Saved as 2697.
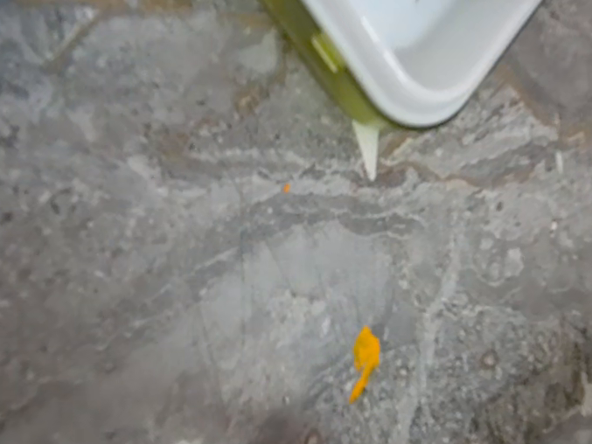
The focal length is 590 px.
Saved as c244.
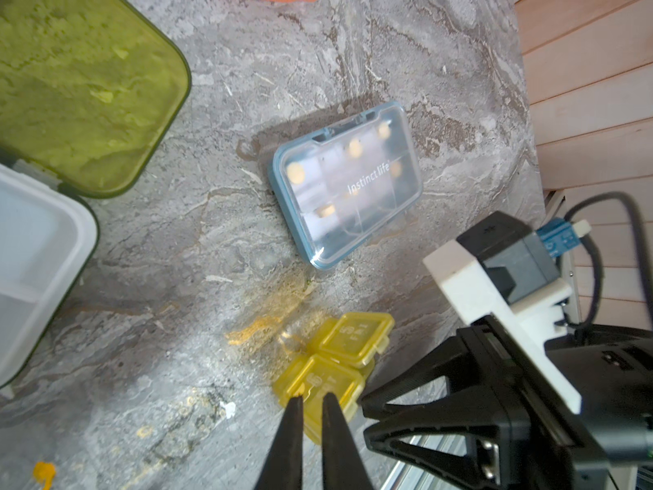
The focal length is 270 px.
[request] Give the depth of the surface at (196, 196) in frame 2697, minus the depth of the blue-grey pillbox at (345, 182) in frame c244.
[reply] -0.067 m
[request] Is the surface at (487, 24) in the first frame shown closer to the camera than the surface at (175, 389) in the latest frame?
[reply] Yes
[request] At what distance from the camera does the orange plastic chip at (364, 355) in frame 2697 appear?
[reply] Approximately 0.110 m
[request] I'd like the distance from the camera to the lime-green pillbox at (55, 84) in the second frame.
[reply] Approximately 0.099 m
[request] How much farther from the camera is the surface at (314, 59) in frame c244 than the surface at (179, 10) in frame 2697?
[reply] 0.083 m
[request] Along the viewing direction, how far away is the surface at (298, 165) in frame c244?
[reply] Approximately 0.142 m
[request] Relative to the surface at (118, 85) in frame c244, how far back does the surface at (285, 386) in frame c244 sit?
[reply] Approximately 0.040 m
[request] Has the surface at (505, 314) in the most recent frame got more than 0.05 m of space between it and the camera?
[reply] Yes
